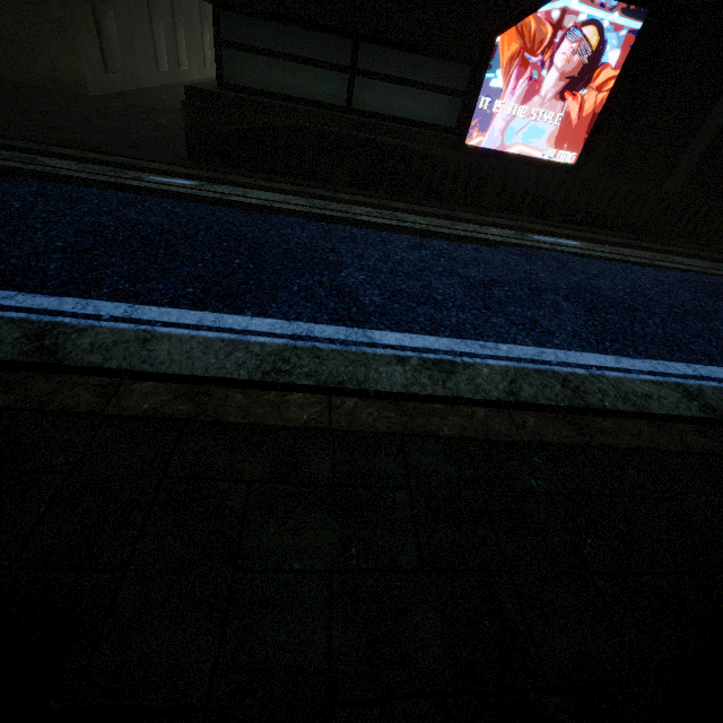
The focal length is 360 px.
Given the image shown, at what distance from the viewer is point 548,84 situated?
5.46 m

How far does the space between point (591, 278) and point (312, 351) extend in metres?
4.26

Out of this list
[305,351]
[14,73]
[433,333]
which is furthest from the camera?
[14,73]

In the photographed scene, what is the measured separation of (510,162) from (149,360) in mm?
6259

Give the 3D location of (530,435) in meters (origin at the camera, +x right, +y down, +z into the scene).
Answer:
(1.11, 0.49, 2.38)

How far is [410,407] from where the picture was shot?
7.87 ft

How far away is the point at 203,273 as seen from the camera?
10.9ft

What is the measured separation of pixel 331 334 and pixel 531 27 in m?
5.57

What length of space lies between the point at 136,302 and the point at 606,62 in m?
7.11

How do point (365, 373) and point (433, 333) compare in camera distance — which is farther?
point (433, 333)

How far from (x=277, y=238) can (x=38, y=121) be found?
563 centimetres

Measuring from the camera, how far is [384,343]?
9.65 feet

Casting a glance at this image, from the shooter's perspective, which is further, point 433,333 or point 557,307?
point 557,307

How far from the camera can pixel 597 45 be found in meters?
5.20

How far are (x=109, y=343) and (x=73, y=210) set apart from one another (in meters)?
2.51

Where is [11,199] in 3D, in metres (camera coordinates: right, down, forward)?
(-3.71, -1.72, 3.83)

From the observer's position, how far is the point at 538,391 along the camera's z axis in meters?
2.82

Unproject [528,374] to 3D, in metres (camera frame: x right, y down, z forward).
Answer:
(1.36, 0.11, 2.95)

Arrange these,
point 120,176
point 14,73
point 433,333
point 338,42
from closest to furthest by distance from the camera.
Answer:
point 433,333 → point 120,176 → point 338,42 → point 14,73

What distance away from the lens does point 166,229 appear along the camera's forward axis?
389 centimetres

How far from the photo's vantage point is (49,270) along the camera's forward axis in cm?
295

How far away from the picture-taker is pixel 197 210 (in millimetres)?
4438

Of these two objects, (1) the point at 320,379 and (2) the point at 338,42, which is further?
(2) the point at 338,42
